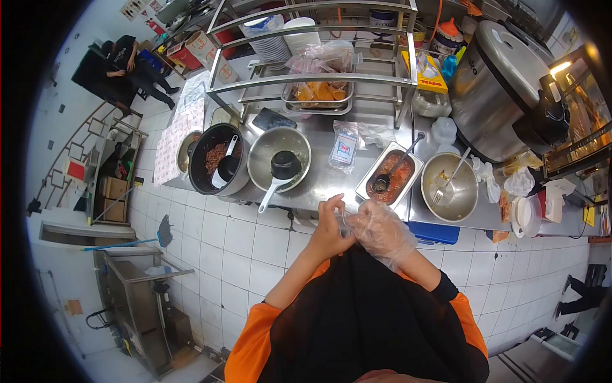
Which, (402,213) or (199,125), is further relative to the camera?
(199,125)

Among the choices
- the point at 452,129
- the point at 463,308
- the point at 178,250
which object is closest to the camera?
the point at 463,308

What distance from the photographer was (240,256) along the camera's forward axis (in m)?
1.494

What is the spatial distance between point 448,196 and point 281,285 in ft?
1.727

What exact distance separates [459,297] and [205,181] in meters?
0.817

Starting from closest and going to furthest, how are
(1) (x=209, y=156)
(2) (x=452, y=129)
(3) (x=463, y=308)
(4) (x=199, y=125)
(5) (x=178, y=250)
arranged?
(3) (x=463, y=308), (2) (x=452, y=129), (1) (x=209, y=156), (4) (x=199, y=125), (5) (x=178, y=250)

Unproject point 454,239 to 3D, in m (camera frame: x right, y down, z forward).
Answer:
(0.652, 0.249, 0.812)

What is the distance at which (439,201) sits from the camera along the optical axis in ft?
1.701

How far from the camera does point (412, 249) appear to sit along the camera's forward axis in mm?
338

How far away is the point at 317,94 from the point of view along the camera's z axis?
1.597 ft

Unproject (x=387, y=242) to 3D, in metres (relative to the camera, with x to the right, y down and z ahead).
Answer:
(0.112, 0.093, 0.330)

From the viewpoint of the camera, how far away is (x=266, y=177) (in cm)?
60.7

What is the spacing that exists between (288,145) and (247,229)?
1139 millimetres

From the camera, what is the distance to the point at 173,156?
2.319 feet

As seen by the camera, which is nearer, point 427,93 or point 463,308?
point 463,308

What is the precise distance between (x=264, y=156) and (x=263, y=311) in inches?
17.72

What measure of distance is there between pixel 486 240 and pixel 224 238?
2178mm

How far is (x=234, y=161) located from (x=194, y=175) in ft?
0.509

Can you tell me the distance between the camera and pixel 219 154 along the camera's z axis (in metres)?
0.621

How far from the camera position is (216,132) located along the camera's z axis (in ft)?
2.179

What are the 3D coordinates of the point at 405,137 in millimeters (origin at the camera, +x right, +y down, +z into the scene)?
(259, -168, 577)

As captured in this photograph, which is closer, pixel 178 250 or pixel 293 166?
pixel 293 166

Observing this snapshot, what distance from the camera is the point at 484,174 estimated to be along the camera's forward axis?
1.590 ft
